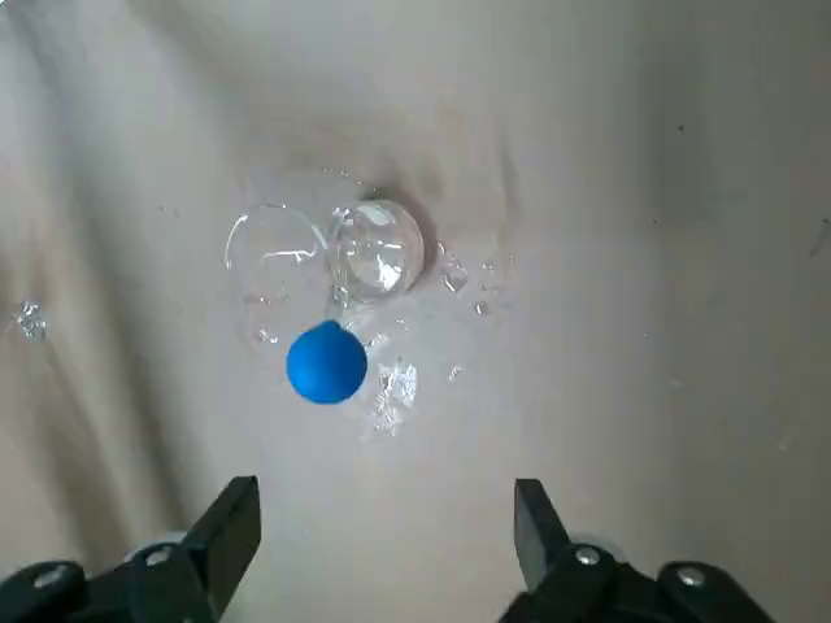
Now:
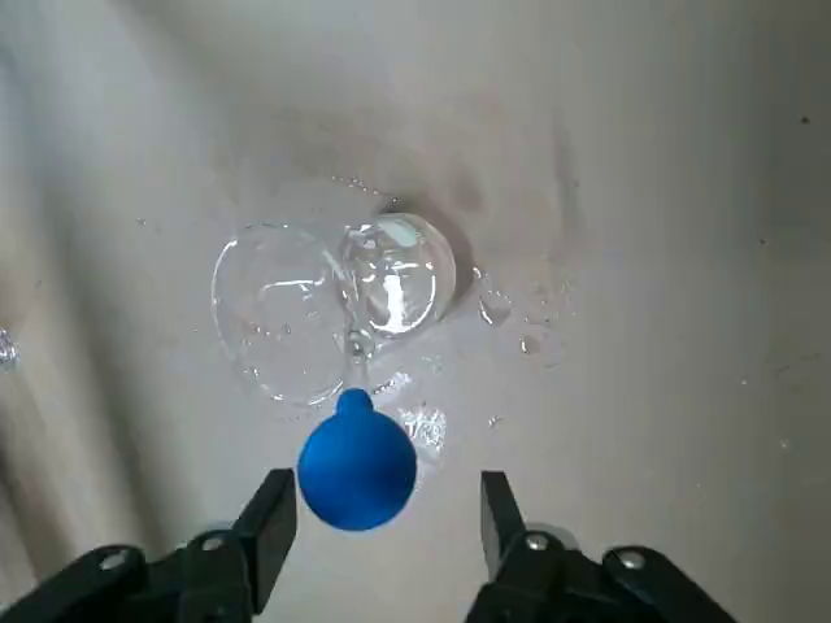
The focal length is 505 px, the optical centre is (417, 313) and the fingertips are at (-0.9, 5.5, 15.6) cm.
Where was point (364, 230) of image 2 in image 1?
[347, 212]
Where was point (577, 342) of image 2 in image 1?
[519, 304]
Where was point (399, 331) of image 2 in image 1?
[376, 296]
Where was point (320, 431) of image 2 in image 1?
[300, 341]
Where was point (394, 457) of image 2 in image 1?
[351, 358]
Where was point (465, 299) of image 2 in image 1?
[431, 270]
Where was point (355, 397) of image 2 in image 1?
[328, 322]
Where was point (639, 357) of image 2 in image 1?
[567, 316]
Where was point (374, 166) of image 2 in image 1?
[357, 161]
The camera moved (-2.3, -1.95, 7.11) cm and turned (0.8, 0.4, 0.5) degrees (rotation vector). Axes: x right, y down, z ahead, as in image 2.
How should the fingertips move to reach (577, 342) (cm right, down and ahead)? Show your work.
Same point in image 1: (519, 304)
Lens distortion: small
Corrected for the turn = (519, 304) rotated by (-0.8, -0.4, -0.5) degrees = (515, 310)
Shift in x = 515 - 577 = -62 px
Pixels from centre = 515 - 417 = 98 px
Depth = (focal length * move right - pixels from centre * move ahead) / shift = (505 * (-2.3) - 98 * 7.11) / (-62) = (-1161.5 - 696.78) / (-62) = -1858.28 / (-62) = 30.0 cm
Right of the camera = (x - centre x) * depth / focal length = (577 - 417) * 30.0 / 505 = 9.5 cm
Down from the camera = (y - centre y) * depth / focal length = (342 - 313) * 30.0 / 505 = 1.7 cm
From the fingertips = (right, down, depth) - fingertips = (9.5, 1.7, 30.0) - (-0.9, 5.5, 15.6) = (10.4, -3.8, 14.4) cm
Between the fingers? no
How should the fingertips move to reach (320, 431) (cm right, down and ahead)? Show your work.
Same point in image 1: (300, 341)
Lens distortion: small
Corrected for the turn = (300, 341) rotated by (-0.8, -0.4, -0.5) degrees = (296, 349)
Shift in y = 349 - 431 = -82 px
Pixels from centre = 349 - 313 = 36 px
Depth = (focal length * move down - pixels from centre * move ahead) / shift = (505 * (-1.95) - 36 * 7.11) / (-82) = (-984.75 - 255.96) / (-82) = -1240.71 / (-82) = 15.1 cm
Right of the camera = (x - centre x) * depth / focal length = (320 - 417) * 15.1 / 505 = -2.9 cm
Down from the camera = (y - centre y) * depth / focal length = (431 - 313) * 15.1 / 505 = 3.5 cm
From the fingertips = (right, down, depth) - fingertips = (-2.9, 3.5, 15.1) - (-0.9, 5.5, 15.6) = (-2.0, -2.0, -0.5) cm
Between the fingers? no
